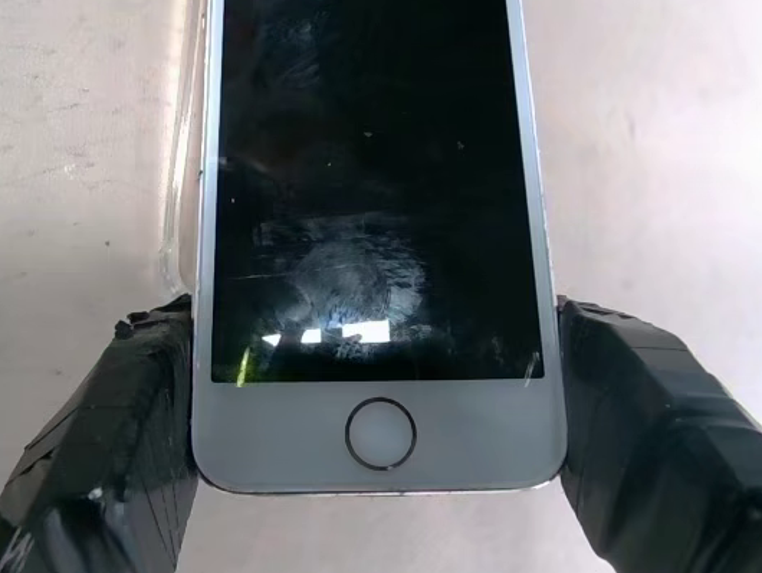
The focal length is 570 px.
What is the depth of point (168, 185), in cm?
10.8
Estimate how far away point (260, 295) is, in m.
0.084
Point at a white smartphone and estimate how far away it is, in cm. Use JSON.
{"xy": [378, 343], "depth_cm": 8.3}
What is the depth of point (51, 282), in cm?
10.0
